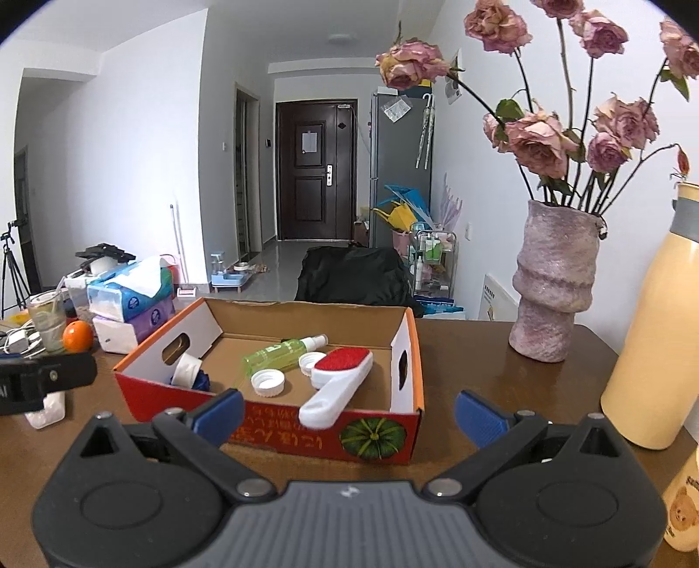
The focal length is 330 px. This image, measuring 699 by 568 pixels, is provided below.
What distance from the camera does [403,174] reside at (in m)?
2.752

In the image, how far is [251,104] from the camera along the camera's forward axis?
334.1 centimetres

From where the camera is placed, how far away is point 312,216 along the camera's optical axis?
4.616m

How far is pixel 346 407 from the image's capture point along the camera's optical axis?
0.371 m

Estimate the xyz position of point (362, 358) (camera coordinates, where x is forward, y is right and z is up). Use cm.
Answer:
(37.5, 1.3, -4.9)

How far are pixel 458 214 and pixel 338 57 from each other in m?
3.276

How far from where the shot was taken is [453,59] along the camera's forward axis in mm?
1634

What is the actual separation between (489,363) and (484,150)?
1364 millimetres

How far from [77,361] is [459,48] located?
2.384 metres

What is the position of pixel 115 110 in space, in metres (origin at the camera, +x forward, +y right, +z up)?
(2.015, -2.255, 1.966)

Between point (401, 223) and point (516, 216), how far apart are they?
58.74 inches

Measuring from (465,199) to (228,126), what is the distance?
2523 millimetres

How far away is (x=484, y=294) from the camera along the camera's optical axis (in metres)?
1.431

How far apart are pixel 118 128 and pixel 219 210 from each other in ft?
4.670

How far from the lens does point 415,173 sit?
8.990 ft

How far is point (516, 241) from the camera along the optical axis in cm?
111.4

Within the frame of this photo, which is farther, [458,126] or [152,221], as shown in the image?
[152,221]

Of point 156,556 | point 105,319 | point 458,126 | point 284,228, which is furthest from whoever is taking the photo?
point 284,228

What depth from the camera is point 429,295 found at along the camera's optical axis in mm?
2040

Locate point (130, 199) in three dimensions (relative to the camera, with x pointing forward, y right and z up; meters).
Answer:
(2.401, -2.073, 1.092)

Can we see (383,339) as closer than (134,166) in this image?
Yes

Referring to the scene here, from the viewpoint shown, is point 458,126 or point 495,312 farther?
point 458,126

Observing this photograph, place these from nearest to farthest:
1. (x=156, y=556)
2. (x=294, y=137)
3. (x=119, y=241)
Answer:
(x=156, y=556) → (x=119, y=241) → (x=294, y=137)
